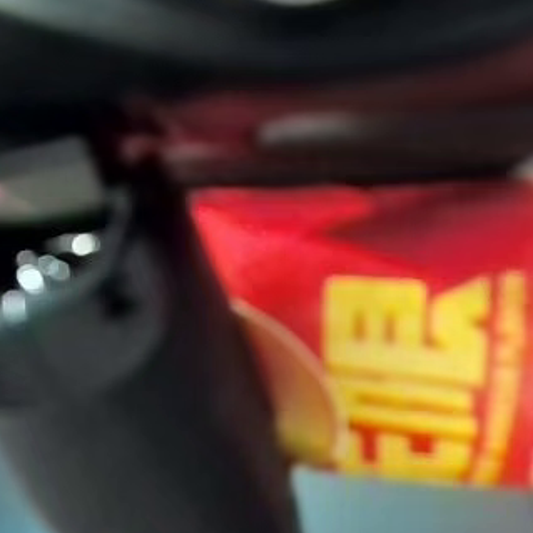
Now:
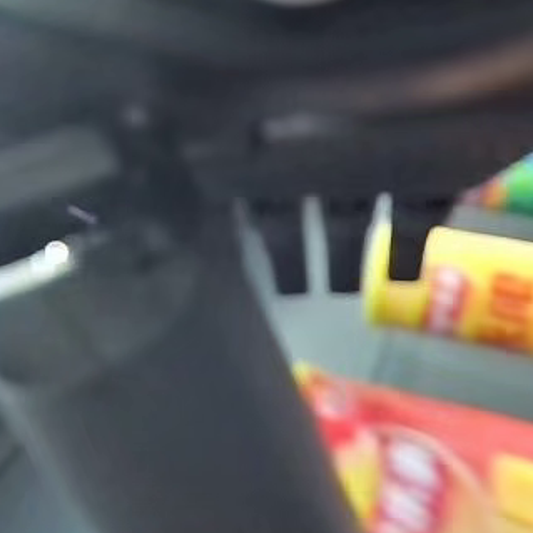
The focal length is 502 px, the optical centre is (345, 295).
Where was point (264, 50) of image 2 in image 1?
on the gripper
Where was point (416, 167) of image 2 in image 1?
on the gripper
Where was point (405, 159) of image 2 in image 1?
on the gripper
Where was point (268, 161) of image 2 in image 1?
on the gripper
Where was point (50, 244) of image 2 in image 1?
on the gripper
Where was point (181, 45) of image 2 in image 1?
on the gripper
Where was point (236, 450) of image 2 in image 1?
on the gripper
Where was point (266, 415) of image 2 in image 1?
on the gripper
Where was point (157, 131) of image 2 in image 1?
on the gripper
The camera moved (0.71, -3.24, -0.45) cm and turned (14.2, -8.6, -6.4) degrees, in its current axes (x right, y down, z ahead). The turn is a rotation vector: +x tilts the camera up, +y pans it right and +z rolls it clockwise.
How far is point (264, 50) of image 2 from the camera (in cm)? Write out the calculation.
In image 1: it moves with the camera, so can't triangulate
Estimated depth ≈ 4.5 cm
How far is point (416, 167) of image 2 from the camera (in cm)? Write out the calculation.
In image 1: it moves with the camera, so can't triangulate
Estimated depth ≈ 6.0 cm
